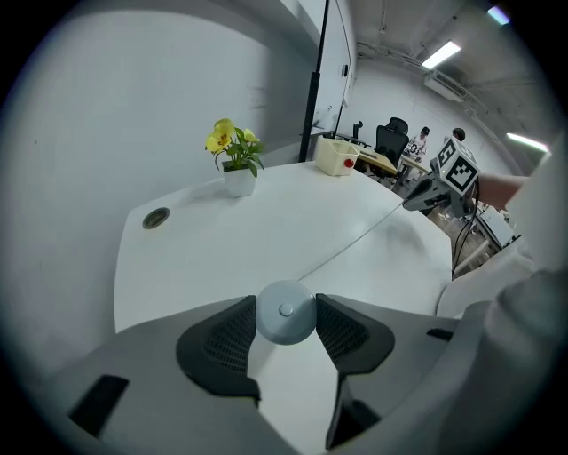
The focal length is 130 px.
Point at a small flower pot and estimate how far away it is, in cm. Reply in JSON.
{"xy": [240, 182], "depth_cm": 26.5}
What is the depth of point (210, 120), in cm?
41.1
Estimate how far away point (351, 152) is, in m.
0.438
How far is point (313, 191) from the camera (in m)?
0.349
